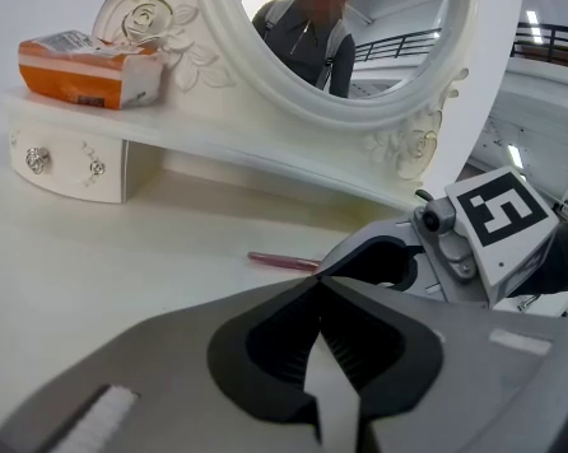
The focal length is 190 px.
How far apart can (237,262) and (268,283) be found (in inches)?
1.35

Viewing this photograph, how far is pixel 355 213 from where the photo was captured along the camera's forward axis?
387 millimetres

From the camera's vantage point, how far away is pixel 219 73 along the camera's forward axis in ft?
0.658

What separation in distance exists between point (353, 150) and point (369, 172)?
0.214 ft

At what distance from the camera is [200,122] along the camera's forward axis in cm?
21.3

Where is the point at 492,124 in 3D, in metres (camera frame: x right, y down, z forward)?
(3.686, -1.676, 1.872)

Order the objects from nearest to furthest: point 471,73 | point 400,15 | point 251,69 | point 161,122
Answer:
point 161,122 → point 251,69 → point 471,73 → point 400,15

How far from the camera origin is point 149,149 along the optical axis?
0.197 metres

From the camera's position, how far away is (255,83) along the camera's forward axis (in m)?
0.209

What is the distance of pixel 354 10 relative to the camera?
2.848 metres

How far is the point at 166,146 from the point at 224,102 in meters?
0.134

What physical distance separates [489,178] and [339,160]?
248 mm

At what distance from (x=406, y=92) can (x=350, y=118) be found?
0.134m

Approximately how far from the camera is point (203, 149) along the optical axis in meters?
0.154

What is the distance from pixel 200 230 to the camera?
0.658 ft

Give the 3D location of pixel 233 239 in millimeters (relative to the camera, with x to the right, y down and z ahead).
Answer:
(-54, 15, 209)

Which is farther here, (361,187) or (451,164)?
(451,164)

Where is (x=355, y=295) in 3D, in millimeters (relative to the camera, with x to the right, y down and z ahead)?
(32, 33, 85)

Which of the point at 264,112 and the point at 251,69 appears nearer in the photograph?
the point at 251,69

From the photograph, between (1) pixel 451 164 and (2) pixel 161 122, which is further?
(1) pixel 451 164

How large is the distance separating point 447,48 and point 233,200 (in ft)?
1.660

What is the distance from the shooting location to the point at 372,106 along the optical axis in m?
0.249

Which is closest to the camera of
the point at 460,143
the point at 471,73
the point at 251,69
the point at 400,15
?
the point at 251,69
